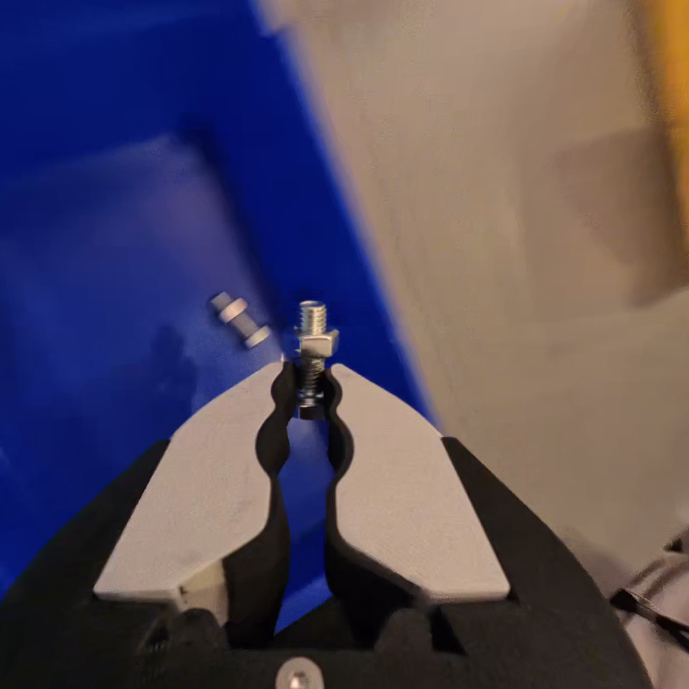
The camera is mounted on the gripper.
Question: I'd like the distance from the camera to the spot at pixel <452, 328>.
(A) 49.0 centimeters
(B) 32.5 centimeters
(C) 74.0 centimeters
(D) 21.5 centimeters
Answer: B

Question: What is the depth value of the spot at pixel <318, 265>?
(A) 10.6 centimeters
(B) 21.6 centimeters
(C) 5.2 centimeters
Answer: B

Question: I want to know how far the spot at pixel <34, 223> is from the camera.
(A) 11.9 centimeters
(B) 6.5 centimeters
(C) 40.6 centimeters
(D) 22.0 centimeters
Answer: D

